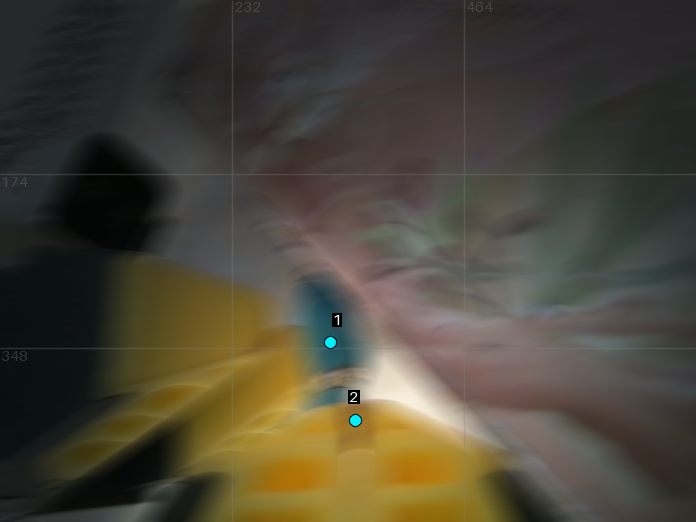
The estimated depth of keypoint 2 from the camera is 8.3 centimeters.
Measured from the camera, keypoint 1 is 9.3 centimeters away.
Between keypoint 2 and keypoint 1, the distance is 1.7 centimeters.
